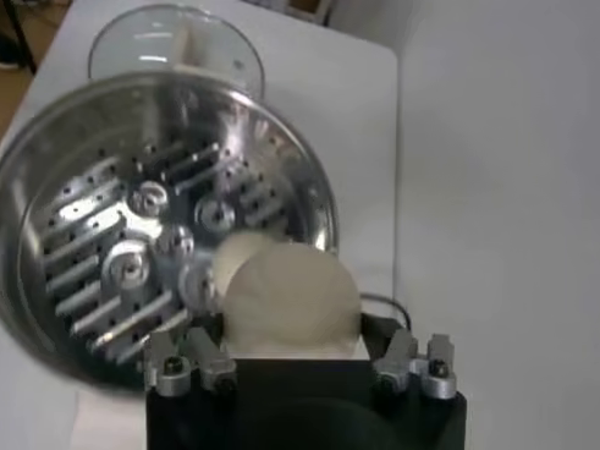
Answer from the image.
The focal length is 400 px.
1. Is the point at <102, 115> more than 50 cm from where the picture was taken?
No
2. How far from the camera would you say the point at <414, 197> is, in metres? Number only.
0.631
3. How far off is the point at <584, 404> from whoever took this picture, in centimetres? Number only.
29.7
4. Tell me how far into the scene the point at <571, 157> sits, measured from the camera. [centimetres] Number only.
35.9
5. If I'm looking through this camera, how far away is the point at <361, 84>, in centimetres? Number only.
75.5
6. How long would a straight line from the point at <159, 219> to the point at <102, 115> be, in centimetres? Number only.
12.1
